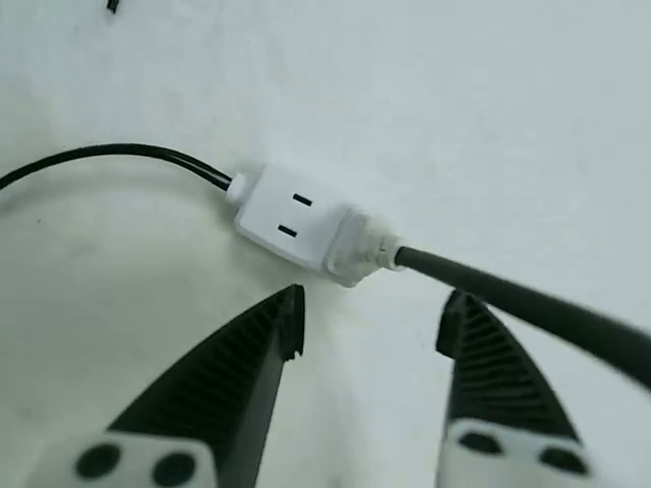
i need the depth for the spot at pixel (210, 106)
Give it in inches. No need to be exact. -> Close to 7 in.
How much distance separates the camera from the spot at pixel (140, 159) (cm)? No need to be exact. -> 18 cm or so.
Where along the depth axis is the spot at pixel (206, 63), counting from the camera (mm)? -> The spot at pixel (206, 63) sits about 183 mm away.
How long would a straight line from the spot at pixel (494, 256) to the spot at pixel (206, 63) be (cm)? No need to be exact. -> About 14 cm, straight-line.
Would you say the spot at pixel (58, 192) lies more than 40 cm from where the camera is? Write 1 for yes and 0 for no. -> 0
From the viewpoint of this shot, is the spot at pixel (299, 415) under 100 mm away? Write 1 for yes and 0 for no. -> 0
